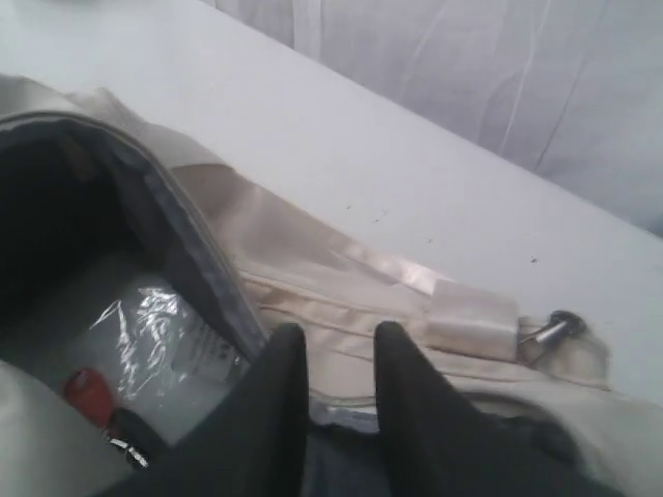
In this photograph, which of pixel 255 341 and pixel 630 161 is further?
pixel 630 161

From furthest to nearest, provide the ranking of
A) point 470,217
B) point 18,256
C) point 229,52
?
point 229,52 > point 470,217 > point 18,256

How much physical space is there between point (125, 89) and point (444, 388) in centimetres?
62.5

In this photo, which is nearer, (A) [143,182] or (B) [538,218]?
(A) [143,182]

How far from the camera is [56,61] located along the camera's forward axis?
65.3cm

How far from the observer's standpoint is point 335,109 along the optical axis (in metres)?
0.624

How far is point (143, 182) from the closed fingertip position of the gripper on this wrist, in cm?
19.7

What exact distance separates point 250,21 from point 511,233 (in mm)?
601

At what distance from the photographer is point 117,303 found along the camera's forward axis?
1.086 feet

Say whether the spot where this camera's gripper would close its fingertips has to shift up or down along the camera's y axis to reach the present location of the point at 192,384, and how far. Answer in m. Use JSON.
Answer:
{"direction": "down", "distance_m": 0.057}

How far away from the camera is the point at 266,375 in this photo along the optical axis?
0.092m

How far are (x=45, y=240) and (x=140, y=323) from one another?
0.306ft

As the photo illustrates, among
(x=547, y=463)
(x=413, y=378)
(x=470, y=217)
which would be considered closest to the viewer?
(x=547, y=463)

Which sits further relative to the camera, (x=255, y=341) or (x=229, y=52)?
(x=229, y=52)

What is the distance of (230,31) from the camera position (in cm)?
74.9

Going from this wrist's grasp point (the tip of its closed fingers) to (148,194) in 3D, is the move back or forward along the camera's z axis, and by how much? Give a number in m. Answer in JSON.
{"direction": "forward", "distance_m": 0.158}

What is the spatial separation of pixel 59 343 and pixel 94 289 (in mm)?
41

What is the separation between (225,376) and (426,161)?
356mm

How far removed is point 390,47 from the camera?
2.229ft

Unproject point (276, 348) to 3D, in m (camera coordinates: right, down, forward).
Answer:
(-0.011, 0.025, 0.103)

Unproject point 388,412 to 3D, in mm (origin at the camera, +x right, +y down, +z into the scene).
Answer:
(11, 35, 96)

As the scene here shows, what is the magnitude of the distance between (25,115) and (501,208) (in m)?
0.415

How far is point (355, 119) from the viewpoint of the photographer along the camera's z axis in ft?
2.003

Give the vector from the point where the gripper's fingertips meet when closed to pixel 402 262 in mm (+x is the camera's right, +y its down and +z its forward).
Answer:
(62, -1, 328)

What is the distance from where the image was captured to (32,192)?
323mm

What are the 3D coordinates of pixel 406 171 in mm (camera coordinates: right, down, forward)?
(82, -58, 547)

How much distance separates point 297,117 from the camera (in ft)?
1.985
